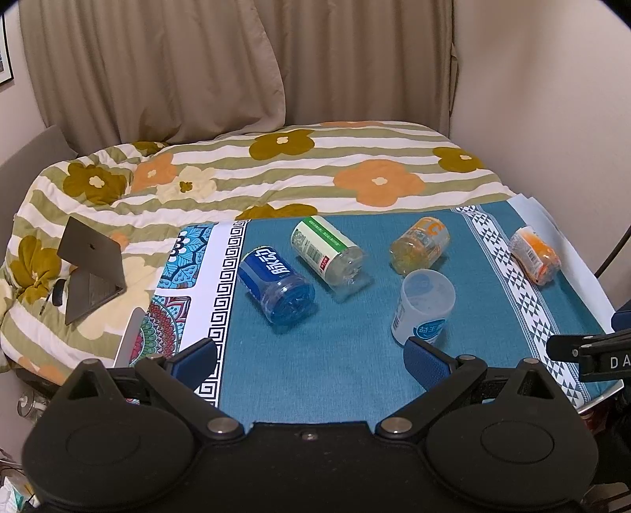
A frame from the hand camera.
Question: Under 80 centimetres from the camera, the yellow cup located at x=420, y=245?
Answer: Yep.

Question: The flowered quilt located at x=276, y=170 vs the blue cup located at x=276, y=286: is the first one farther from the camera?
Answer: Yep.

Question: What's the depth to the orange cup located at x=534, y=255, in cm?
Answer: Somewhere near 34.4 centimetres.

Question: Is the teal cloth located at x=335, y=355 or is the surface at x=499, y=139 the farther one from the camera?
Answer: My answer is the surface at x=499, y=139.

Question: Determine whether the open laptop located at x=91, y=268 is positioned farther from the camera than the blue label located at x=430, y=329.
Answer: Yep.

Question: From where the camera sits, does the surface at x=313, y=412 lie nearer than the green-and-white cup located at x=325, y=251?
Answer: Yep.

